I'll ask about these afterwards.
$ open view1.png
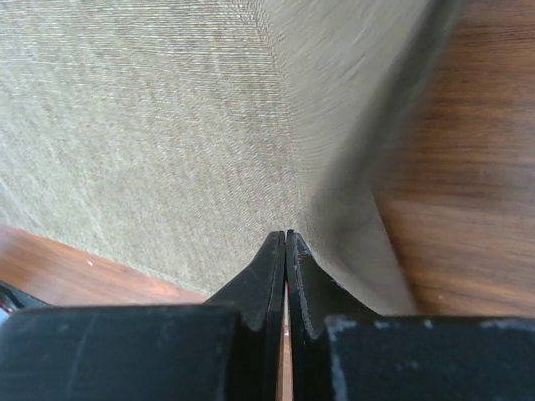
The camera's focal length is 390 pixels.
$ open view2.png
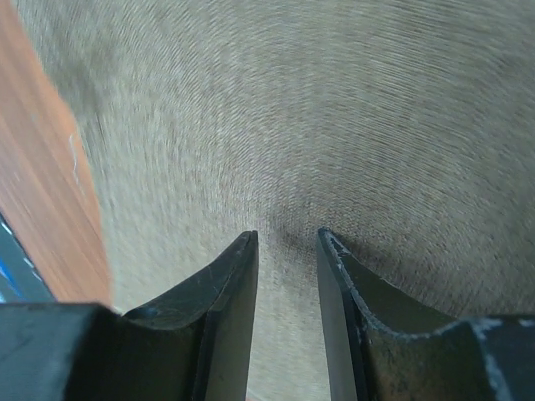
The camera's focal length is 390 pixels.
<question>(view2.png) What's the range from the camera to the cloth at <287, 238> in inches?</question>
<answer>It's 6.4 in away.</answer>
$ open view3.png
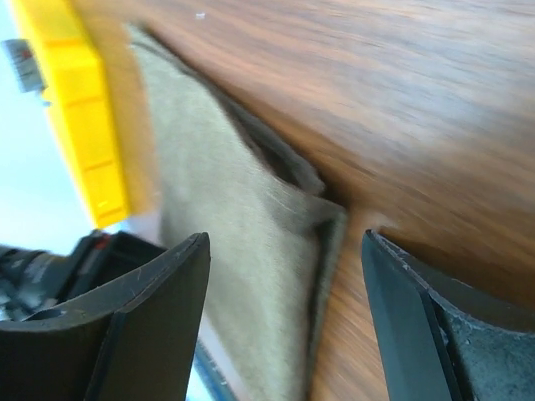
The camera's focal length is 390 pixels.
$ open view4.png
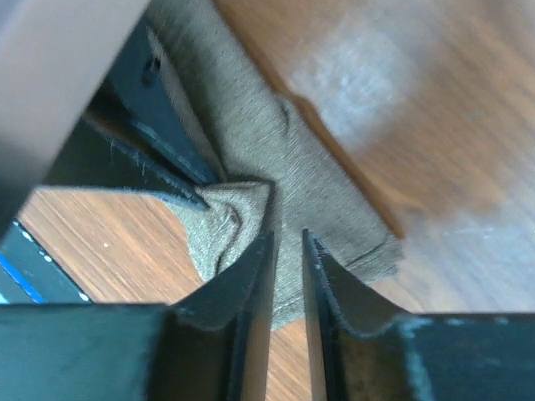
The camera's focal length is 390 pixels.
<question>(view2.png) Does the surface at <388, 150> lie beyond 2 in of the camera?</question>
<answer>Yes.</answer>
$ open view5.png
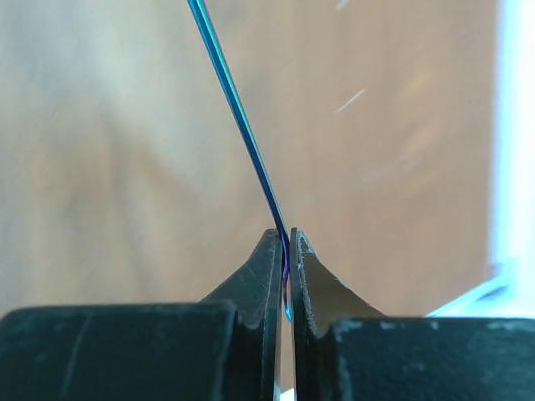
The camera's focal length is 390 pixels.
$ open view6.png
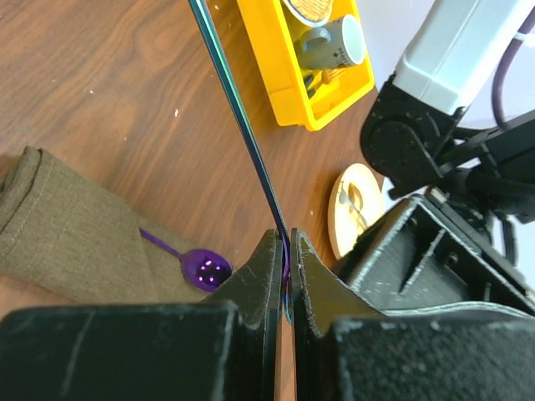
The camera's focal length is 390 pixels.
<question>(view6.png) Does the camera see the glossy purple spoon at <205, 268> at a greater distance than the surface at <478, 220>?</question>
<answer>Yes.</answer>
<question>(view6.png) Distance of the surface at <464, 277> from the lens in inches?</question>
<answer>About 8.4 in.</answer>
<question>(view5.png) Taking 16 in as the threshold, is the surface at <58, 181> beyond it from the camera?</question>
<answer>No.</answer>
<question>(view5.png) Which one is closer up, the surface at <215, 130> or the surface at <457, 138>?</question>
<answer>The surface at <215, 130> is in front.</answer>
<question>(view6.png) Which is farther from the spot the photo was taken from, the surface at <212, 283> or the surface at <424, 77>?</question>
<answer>The farther one is the surface at <212, 283>.</answer>
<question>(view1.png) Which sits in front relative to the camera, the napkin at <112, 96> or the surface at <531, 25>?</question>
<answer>That's the surface at <531, 25>.</answer>
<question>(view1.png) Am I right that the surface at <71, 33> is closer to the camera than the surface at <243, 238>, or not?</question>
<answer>Yes.</answer>
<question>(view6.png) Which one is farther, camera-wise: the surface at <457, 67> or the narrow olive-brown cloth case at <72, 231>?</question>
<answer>Farther: the narrow olive-brown cloth case at <72, 231></answer>
